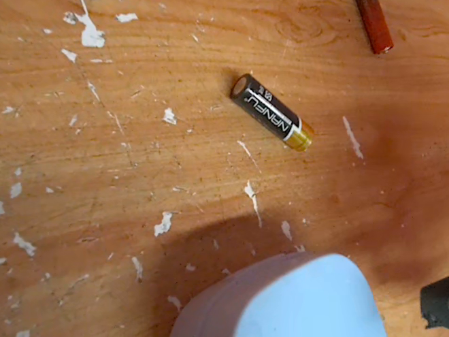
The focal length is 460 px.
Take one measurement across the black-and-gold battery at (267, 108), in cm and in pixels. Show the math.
True span ≈ 5.1 cm
Edge pixels: (236, 81), (309, 145)
Span in pixels = √((309 − 236)² + (145 − 81)²) = 97 px
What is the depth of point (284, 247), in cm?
22.6
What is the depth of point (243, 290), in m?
0.161
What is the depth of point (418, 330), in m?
0.290
